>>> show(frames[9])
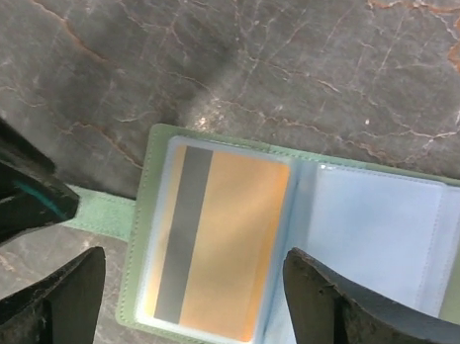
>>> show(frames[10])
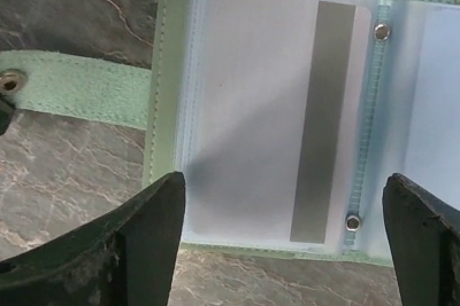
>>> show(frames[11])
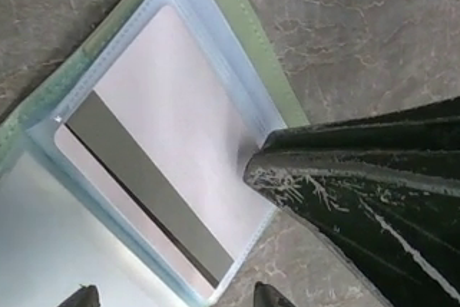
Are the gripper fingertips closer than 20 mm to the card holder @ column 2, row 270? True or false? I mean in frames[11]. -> false
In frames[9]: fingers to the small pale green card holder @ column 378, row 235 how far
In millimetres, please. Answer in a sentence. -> The gap from the gripper tips to the small pale green card holder @ column 378, row 235 is around 83 mm.
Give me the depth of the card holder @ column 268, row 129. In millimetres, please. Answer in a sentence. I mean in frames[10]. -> Relative to the camera, the card holder @ column 268, row 129 sits at a depth of 157 mm.
